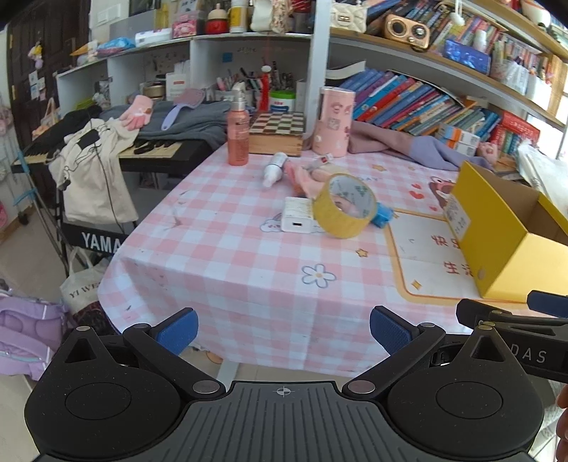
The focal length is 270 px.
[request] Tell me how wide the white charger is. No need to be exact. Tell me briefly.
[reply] The true width of the white charger is 4 cm.
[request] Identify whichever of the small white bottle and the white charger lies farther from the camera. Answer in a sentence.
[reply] Out of the small white bottle and the white charger, the one further from the camera is the small white bottle.
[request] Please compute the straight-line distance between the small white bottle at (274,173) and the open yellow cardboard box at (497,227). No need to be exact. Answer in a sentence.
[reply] The direct distance between the small white bottle and the open yellow cardboard box works out to 37 cm.
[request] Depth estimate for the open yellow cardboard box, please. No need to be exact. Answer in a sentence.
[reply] The z-distance from the camera to the open yellow cardboard box is 27 cm.
